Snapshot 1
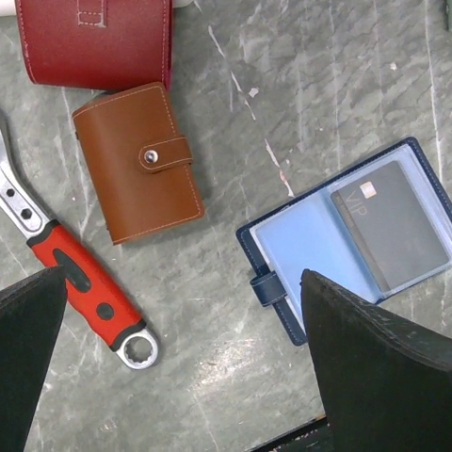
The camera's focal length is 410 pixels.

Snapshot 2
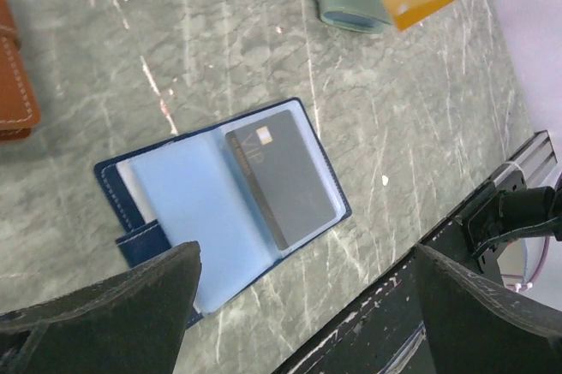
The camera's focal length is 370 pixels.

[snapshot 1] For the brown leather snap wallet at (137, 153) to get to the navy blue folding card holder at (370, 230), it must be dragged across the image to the right.
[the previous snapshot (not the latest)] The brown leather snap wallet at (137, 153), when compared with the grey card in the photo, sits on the left.
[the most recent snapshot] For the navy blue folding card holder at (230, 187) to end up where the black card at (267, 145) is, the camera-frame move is 2.1 cm right, 3.0 cm up and 2.0 cm forward.
